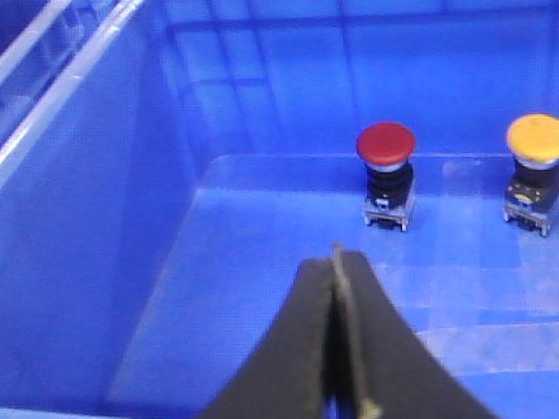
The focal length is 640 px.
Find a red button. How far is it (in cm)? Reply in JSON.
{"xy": [387, 143], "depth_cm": 41.8}
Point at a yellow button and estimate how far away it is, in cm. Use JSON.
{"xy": [540, 138], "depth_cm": 39.4}
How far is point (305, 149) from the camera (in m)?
0.522
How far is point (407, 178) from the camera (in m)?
0.439
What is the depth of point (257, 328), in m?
0.409
